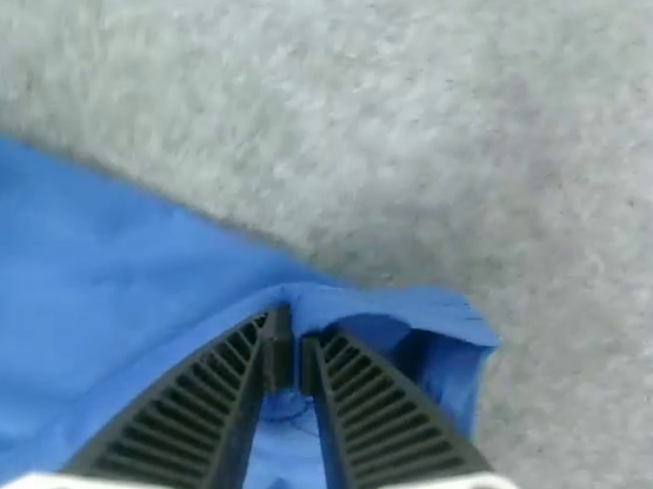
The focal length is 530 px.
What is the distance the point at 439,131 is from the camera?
0.804 ft

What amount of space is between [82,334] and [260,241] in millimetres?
77

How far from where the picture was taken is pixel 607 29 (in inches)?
10.41

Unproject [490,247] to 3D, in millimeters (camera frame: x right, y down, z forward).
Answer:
(77, 1, 250)

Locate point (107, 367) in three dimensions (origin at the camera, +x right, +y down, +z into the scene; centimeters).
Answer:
(-8.2, 4.6, 20.2)

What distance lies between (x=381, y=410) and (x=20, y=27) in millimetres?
211

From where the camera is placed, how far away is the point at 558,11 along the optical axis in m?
0.26

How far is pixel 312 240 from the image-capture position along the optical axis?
23.3 cm

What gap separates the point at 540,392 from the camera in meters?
0.25

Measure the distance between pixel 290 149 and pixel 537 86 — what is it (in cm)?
12.5

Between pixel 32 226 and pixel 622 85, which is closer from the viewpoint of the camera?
pixel 32 226

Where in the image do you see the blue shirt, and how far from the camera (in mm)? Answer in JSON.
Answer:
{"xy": [84, 308], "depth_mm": 203}

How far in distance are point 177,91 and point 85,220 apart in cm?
6.5

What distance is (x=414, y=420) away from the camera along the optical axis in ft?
0.31

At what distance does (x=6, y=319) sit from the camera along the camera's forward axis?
0.20 metres

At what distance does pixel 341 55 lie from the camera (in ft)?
0.77

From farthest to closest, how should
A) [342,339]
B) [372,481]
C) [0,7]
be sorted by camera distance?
[0,7] → [342,339] → [372,481]

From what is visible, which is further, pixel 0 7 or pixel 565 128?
pixel 565 128
